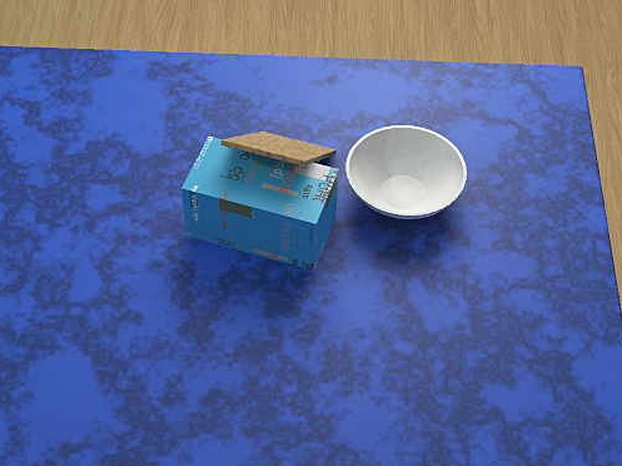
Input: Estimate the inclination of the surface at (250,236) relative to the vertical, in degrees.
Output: approx. 0 degrees
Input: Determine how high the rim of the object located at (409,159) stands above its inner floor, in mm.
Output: approx. 30 mm
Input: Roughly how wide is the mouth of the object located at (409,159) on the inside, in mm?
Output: approx. 96 mm
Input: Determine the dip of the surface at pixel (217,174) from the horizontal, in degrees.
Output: approx. 0 degrees
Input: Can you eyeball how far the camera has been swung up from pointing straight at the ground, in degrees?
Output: approx. 39 degrees
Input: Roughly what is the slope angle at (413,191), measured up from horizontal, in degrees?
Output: approx. 0 degrees
